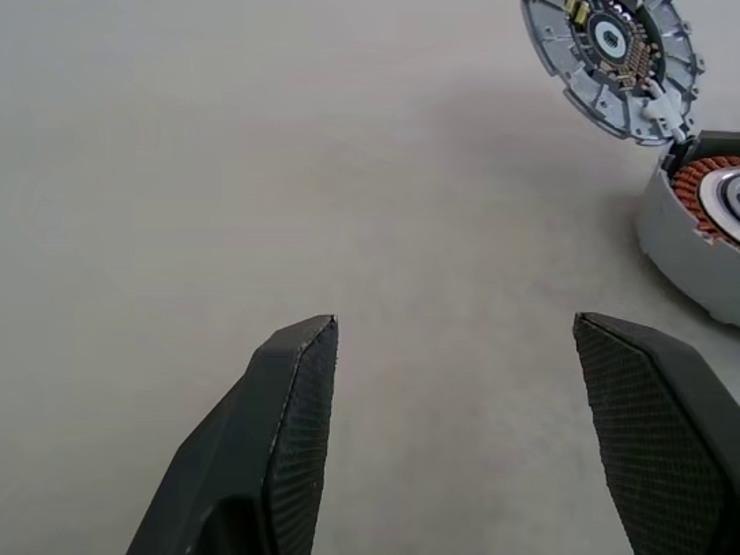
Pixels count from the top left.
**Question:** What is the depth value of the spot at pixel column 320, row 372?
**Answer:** approx. 91 millimeters

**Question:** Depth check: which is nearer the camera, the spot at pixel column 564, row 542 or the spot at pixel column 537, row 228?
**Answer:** the spot at pixel column 564, row 542

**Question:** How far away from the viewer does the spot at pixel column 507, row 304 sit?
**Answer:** approx. 172 millimeters

